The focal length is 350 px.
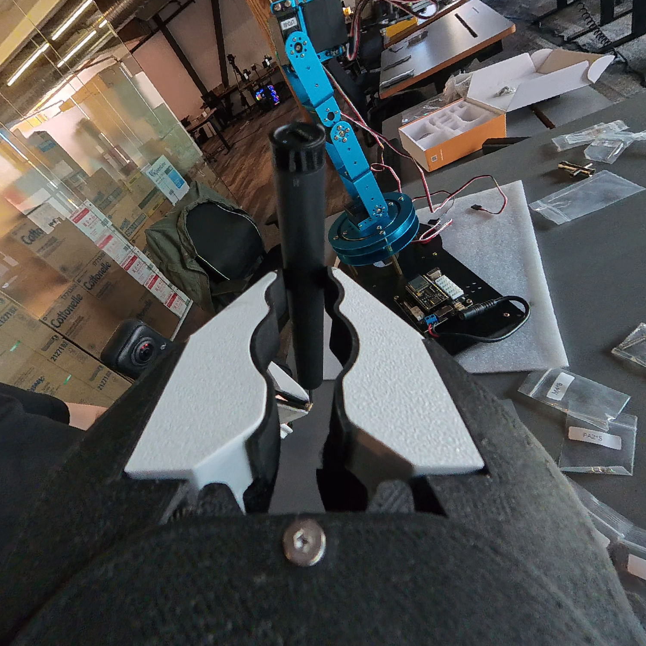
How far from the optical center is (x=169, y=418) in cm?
7.3

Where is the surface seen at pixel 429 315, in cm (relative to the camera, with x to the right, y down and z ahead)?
(11.1, -1.1, 37.6)

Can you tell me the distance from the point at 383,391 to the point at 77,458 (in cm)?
6.3

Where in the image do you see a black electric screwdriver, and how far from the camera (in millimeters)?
(299,228), 118 millimeters

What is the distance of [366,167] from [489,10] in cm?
275.0

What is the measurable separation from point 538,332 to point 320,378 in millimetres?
255

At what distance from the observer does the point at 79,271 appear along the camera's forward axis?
7.587ft

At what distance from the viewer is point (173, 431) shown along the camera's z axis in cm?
7.1

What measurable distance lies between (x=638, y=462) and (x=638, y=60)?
347.8 cm

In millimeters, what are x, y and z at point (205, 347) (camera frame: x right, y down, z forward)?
(-32, 6, 92)

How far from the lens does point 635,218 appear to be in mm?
373

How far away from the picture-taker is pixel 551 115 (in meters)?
1.189

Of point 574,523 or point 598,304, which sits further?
point 598,304

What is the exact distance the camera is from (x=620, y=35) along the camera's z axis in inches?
105.96

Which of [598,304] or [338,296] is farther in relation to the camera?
[598,304]

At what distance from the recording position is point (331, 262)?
58.9cm

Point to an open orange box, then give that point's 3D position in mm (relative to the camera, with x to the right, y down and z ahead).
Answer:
(451, 138), at (479, -706, 1288)

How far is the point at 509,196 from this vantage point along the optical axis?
1.583 feet
